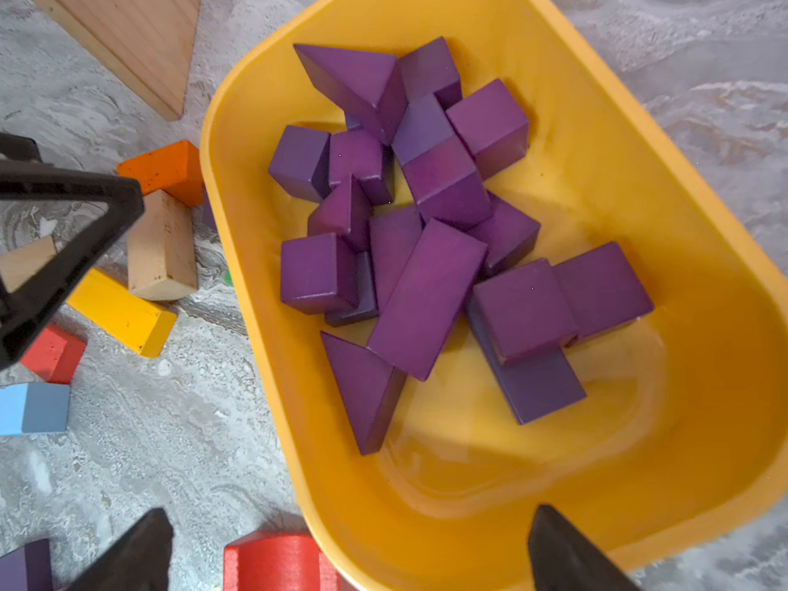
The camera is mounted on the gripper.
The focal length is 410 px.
**The storage bin @ (703,195) — how far ahead of the fingertips along the approach axis? Measure in centimetres.**
6.5 centimeters

**Figure out whether the storage bin @ (703,195) lies left or right of the hand.**
Right

**Along the gripper frame's vertical axis, how far is the storage bin @ (703,195) from where the gripper points? Measure in centimetres.**
Up: 5.7 centimeters

